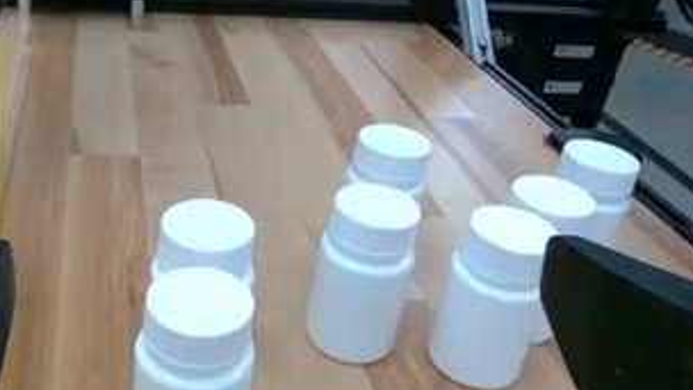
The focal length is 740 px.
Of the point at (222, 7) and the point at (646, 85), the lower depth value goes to the point at (222, 7).
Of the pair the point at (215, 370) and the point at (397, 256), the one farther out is the point at (397, 256).
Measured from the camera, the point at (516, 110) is six hundred twenty-two millimetres away.
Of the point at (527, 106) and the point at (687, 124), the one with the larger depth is the point at (687, 124).
